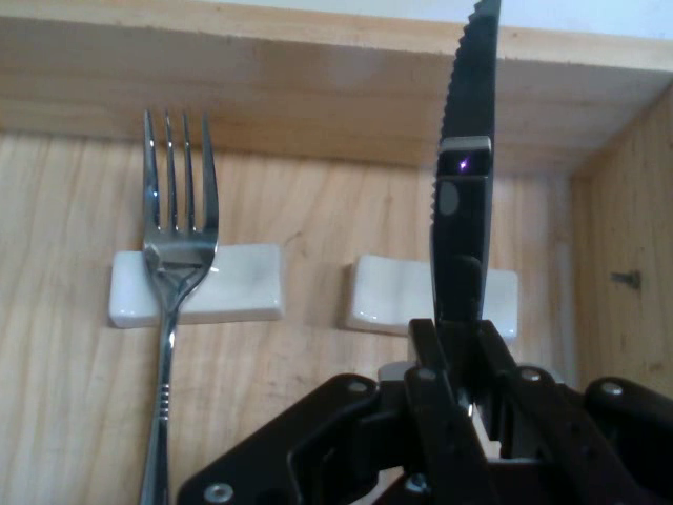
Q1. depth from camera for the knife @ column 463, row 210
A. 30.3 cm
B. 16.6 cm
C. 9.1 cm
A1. B

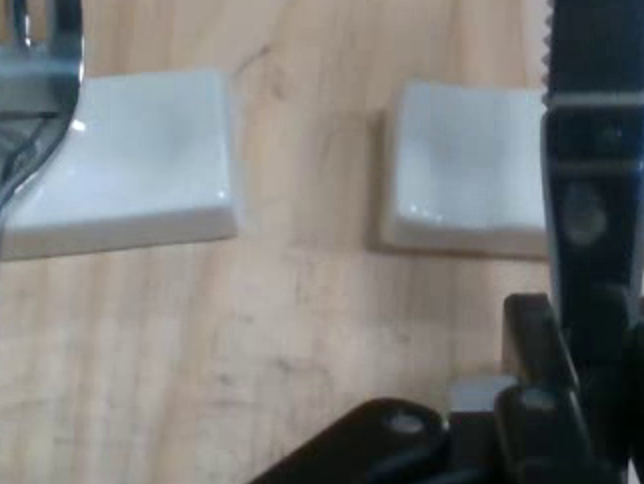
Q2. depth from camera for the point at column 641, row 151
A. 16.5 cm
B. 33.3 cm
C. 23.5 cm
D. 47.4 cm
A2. A

